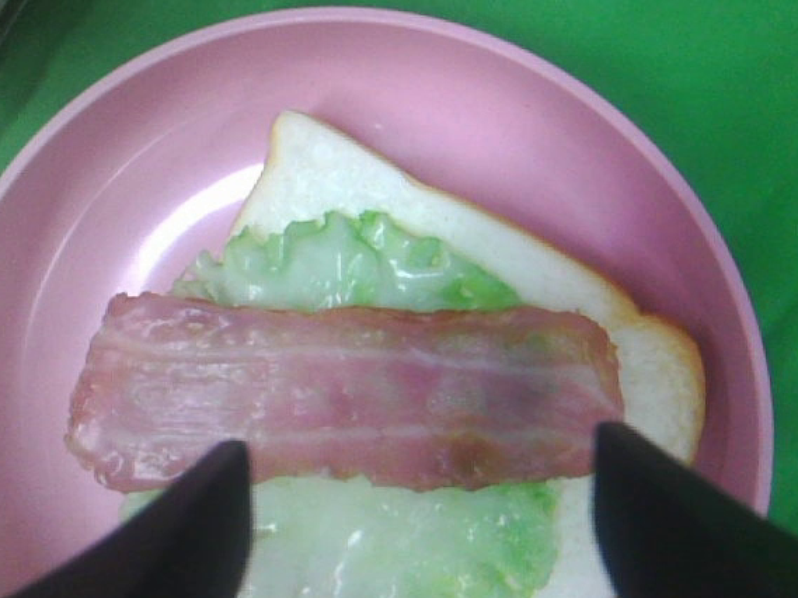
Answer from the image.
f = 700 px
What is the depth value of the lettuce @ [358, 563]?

17.9 cm

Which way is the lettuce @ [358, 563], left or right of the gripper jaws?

left

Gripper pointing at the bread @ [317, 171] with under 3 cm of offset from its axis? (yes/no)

no

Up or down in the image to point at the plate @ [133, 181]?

up

